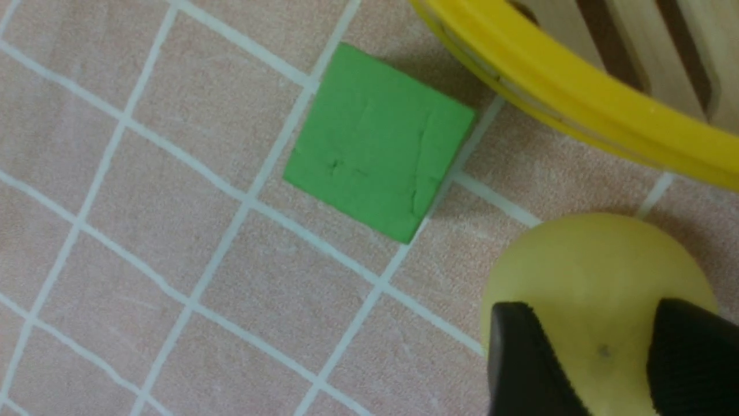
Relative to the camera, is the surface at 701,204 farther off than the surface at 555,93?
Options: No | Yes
Yes

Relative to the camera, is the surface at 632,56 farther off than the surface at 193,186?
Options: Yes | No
No

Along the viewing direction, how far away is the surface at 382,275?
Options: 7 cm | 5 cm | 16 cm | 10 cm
16 cm

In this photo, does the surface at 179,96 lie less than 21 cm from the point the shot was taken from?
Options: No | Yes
Yes

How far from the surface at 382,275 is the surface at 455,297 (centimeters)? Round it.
2 cm

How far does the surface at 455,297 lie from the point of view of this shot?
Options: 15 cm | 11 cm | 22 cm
15 cm

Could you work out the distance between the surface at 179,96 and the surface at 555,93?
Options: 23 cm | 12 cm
12 cm

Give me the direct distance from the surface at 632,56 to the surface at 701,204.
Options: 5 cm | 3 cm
5 cm

